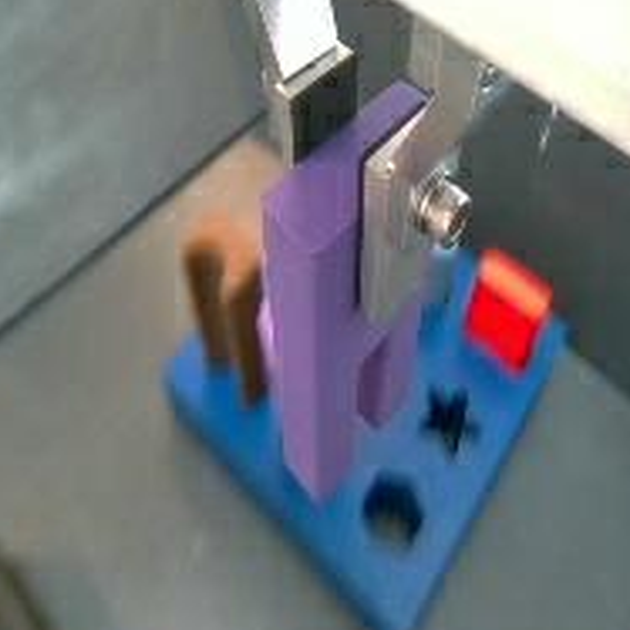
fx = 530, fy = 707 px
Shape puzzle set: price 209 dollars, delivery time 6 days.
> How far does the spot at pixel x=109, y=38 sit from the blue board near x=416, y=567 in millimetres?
464 millimetres
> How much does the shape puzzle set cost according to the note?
The shape puzzle set costs 209 dollars.
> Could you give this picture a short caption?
Gripper at work over a shape puzzle
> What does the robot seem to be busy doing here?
Moving a block at a shape-sorting board
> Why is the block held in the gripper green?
It's actually purple, not green.
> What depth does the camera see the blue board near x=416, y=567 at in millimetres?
330 millimetres, roughly.
